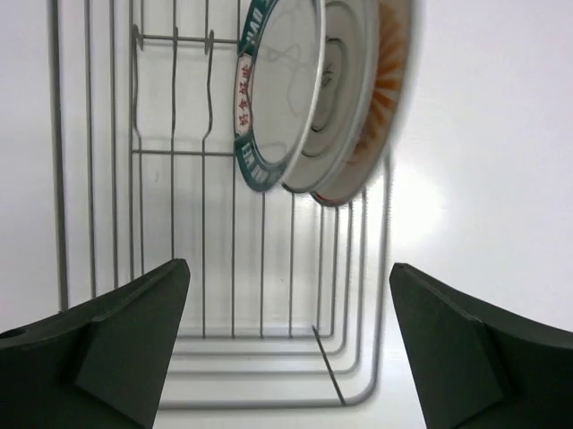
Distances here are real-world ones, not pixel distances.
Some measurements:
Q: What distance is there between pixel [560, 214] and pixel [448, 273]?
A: 15.3 cm
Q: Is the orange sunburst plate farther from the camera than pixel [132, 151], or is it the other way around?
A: The farther one is pixel [132, 151].
